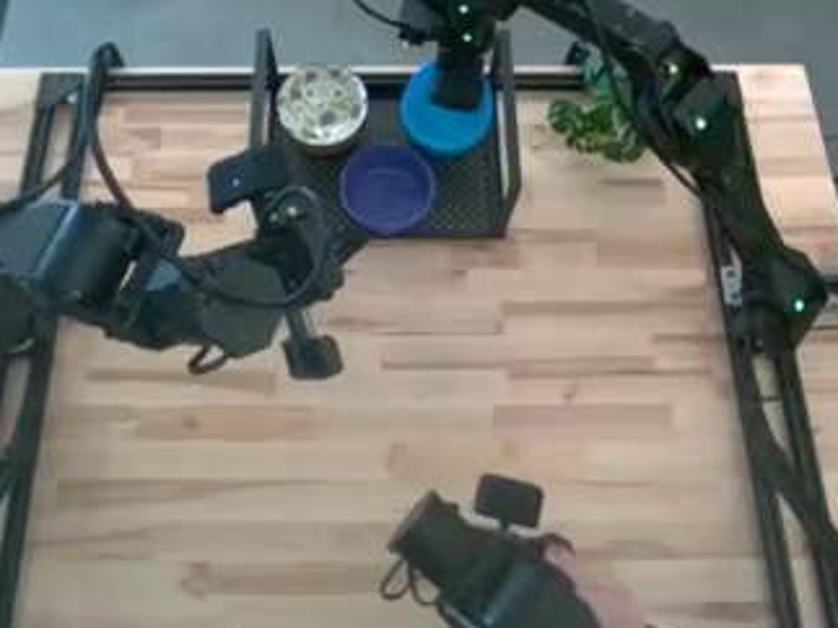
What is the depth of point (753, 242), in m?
0.878
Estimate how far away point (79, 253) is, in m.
0.532
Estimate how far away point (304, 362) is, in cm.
62.6
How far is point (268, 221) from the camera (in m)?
0.564
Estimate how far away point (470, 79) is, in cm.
98.9
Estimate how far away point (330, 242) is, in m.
0.582
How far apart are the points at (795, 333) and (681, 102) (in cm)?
33.3
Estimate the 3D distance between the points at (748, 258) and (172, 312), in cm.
66.6
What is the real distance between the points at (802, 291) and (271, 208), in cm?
62.7
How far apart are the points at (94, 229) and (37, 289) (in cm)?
5.2
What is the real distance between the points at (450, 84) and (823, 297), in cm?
49.9
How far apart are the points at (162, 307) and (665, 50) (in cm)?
53.1
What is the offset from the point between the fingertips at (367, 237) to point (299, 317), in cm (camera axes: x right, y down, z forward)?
-5.2, 6.0, -5.4
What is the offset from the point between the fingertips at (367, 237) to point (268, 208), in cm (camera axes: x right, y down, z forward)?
-7.6, -2.5, -5.6
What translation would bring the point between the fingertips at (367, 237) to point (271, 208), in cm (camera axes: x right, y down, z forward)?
-7.4, -2.5, -5.9
